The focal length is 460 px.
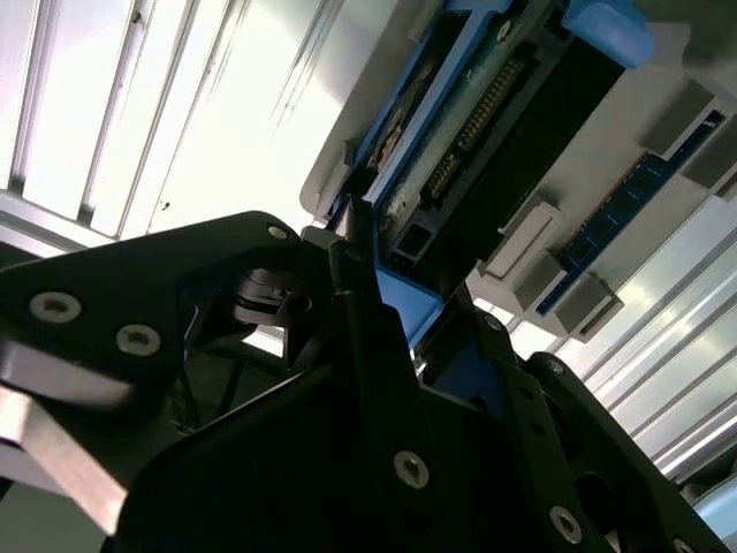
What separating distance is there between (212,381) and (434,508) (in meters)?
1.410

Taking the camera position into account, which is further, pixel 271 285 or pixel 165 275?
pixel 271 285

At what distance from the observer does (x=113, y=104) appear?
0.245m

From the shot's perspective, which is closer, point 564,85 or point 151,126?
point 564,85

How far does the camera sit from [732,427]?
0.375 m

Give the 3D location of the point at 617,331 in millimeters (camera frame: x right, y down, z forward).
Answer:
(179, 41, 324)

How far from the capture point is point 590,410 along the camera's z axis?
107mm

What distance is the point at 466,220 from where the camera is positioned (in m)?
0.117

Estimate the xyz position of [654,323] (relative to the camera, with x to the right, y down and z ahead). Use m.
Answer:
(0.204, 0.034, 0.320)

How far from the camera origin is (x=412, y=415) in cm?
7.3

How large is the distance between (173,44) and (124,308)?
21.2 centimetres

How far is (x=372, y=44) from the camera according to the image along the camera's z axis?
0.231m

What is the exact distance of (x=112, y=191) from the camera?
270 millimetres

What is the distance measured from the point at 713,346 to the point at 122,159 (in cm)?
41.8

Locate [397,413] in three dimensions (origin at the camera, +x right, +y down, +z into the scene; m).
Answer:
(0.005, 0.022, 0.072)

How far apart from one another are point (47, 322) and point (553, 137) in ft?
0.345

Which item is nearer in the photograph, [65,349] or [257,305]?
[65,349]

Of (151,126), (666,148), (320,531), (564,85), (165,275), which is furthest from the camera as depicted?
(151,126)

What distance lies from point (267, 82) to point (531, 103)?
0.175 metres

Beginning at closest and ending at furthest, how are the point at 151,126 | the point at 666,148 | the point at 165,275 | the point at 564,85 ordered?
1. the point at 165,275
2. the point at 564,85
3. the point at 666,148
4. the point at 151,126

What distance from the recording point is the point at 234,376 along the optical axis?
1.340m

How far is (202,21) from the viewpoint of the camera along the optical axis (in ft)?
0.740

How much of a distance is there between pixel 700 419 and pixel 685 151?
0.846 feet
